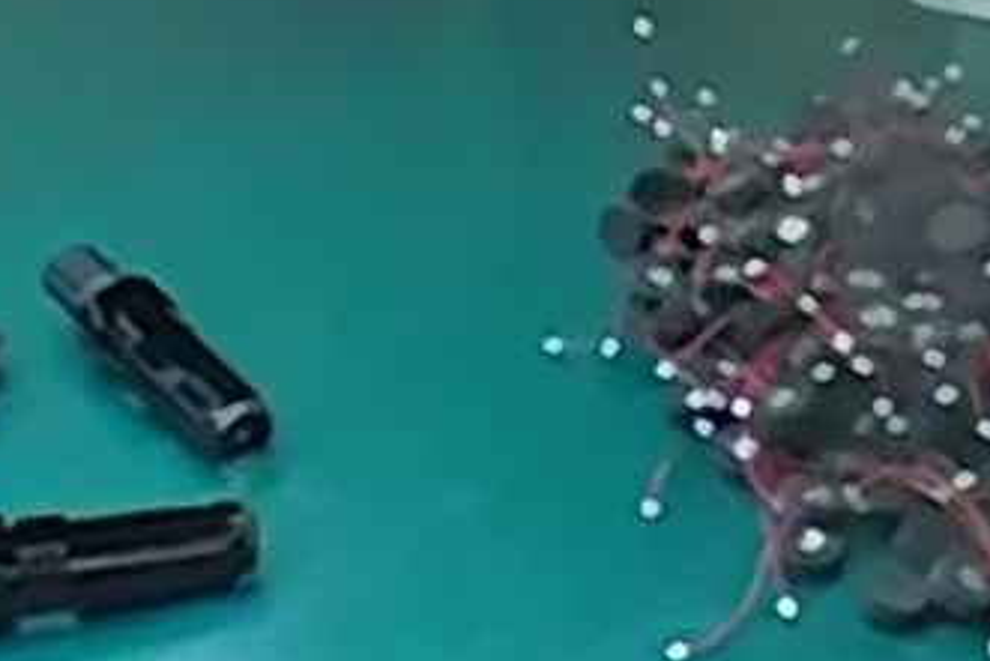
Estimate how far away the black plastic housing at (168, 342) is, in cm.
72.8
